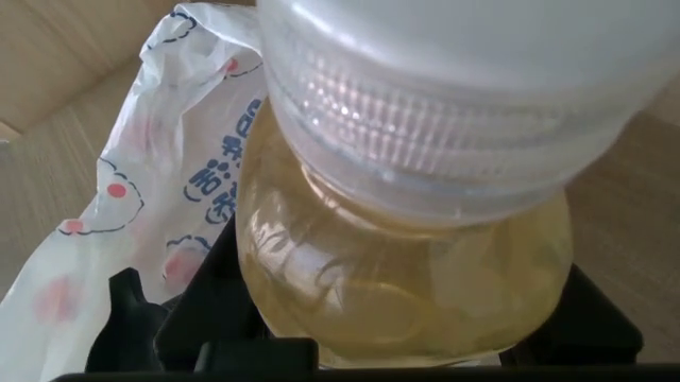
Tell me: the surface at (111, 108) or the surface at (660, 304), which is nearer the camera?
the surface at (660, 304)
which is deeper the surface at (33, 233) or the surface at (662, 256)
the surface at (33, 233)
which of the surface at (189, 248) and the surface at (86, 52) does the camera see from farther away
the surface at (86, 52)
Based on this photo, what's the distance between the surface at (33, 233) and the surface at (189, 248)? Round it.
20 centimetres
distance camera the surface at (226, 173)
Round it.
27 centimetres
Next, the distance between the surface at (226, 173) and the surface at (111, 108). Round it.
26 centimetres
